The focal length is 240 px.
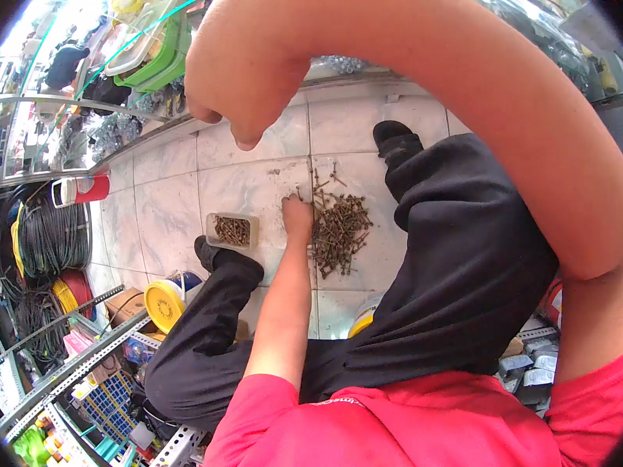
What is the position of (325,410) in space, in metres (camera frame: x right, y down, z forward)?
(0.015, 0.195, 0.211)

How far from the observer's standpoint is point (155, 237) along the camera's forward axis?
0.851m

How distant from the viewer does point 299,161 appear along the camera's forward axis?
0.662 meters

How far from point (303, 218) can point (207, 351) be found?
366 millimetres

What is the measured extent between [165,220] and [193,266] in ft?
0.735

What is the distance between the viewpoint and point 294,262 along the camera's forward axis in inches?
18.86

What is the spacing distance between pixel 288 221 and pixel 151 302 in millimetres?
588

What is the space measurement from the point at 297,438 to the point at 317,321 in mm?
584

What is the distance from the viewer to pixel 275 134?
2.171 feet

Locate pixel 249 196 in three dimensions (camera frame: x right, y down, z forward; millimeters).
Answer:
(-193, -116, 720)

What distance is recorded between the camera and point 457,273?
7.06 inches

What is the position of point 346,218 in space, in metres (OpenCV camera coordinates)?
(0.094, -0.040, 0.647)

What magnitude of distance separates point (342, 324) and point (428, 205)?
0.604m

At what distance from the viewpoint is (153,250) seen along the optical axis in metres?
0.868

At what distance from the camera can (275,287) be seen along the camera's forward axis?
1.389ft

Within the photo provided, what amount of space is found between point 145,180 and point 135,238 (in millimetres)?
282

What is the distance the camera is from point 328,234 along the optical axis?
2.210 feet

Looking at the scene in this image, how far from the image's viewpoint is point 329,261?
27.15 inches
